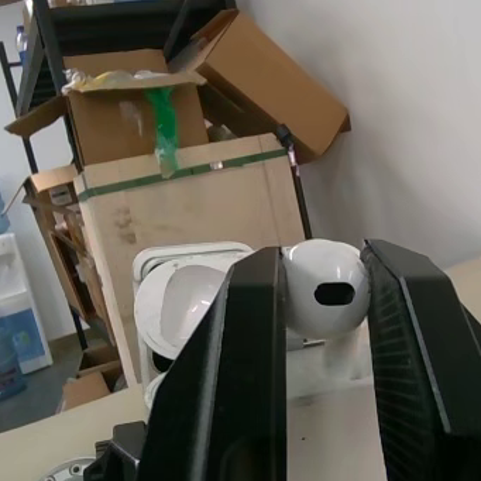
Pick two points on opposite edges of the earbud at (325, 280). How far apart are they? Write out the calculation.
Real size ≈ 1.7 cm
Edge pixels: (323, 239), (330, 339)
Apparent size = √((330 − 323)² + (339 − 239)²) = 100 px
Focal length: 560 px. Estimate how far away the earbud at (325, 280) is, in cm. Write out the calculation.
Depth = focal length × real size ÷ apparent size = 560 × 1.7 ÷ 100 = 9.5 cm
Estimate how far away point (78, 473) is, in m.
0.252
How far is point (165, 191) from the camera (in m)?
0.997
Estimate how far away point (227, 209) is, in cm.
104.9
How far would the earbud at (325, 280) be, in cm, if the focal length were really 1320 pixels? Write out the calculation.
Depth = focal length × real size ÷ apparent size = 1320 × 1.7 ÷ 100 = 22.4 cm
